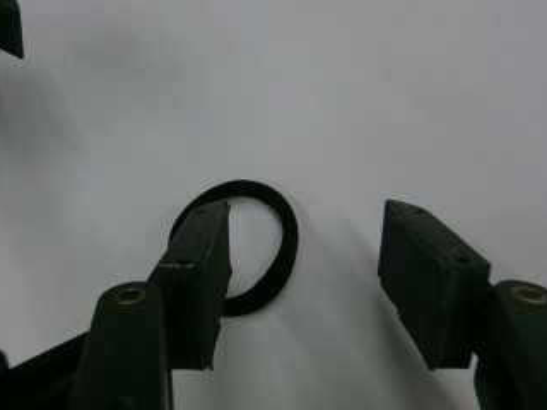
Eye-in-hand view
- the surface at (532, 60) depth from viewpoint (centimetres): 15.6
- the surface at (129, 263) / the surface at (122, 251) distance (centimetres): 0.6
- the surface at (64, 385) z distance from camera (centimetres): 6.0
